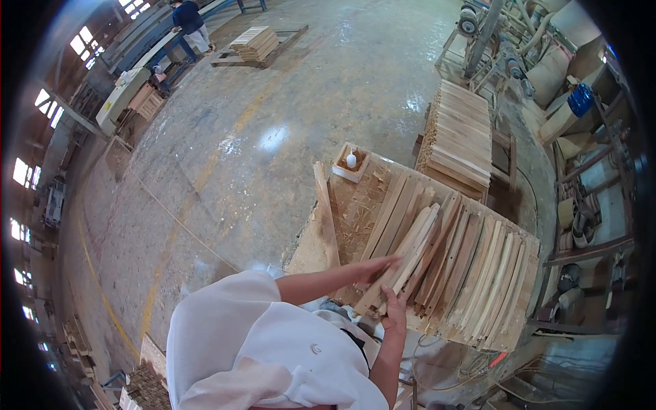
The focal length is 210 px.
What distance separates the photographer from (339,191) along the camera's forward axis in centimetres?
77.5

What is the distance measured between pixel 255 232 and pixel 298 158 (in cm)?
68.3

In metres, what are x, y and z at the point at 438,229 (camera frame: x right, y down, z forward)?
(0.374, 0.078, 0.649)

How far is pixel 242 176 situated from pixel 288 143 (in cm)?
48.3

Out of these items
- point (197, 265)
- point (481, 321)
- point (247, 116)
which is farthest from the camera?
point (247, 116)

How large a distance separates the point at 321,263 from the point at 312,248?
64mm

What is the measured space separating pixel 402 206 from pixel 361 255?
219mm

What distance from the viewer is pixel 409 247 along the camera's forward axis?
0.562 meters

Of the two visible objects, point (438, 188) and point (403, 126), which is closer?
point (438, 188)

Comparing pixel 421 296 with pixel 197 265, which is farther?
pixel 197 265

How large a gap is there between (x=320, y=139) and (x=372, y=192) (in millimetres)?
1059

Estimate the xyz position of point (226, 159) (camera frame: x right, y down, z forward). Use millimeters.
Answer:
(-955, -435, 1730)

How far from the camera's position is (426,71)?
71.11 inches

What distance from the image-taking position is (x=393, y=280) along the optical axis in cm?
50.7

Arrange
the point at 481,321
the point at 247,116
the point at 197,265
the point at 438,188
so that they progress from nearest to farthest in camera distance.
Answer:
the point at 481,321, the point at 438,188, the point at 197,265, the point at 247,116

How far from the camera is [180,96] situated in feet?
7.055

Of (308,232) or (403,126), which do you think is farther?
(403,126)

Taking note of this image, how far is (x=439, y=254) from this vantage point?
0.635 meters

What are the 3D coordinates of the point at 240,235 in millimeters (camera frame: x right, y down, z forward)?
(-695, 227, 1527)

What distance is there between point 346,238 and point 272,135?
1.368 meters

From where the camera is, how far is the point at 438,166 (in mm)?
1089

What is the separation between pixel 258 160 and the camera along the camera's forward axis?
1683 mm

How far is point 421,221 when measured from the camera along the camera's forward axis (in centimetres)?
61.4
